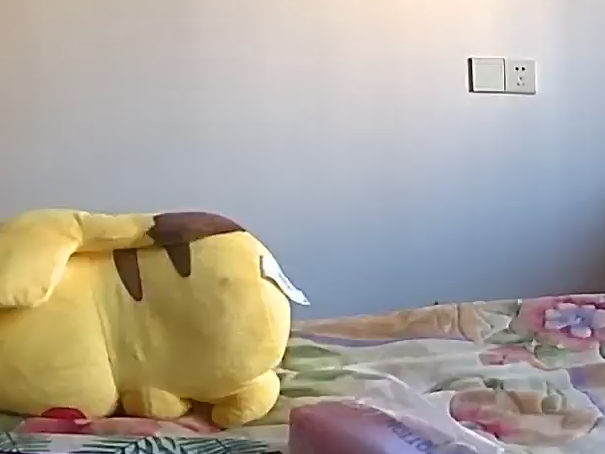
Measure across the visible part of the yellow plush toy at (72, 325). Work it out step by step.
True size: about 20.8 cm
Opposite edges: (72, 407), (73, 211)
Apparent size = sqrt((73 - 72)^2 + (407 - 211)^2) = 196 px
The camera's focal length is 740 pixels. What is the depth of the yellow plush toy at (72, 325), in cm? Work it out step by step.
Depth = focal length * true size / apparent size = 740 * 20.8 / 196 = 78.5 cm
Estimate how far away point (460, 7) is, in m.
1.573
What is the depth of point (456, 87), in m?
1.613
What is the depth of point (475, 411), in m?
0.725
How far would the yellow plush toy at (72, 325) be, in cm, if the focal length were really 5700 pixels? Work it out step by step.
Depth = focal length * true size / apparent size = 5700 * 20.8 / 196 = 604.9 cm
